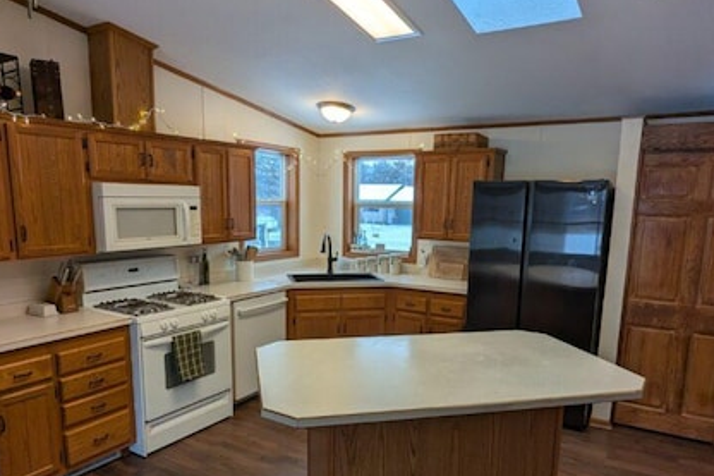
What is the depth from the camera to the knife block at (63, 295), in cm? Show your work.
Opposite edges: (59, 280), (59, 313)
Real size across the view: about 21.0 cm
Size in pixels = 313 - 280 = 33 px
Focal length: about 490 px
Depth = focal length * real size / size in pixels = 490 * 21.0 / 33 = 311.8 cm
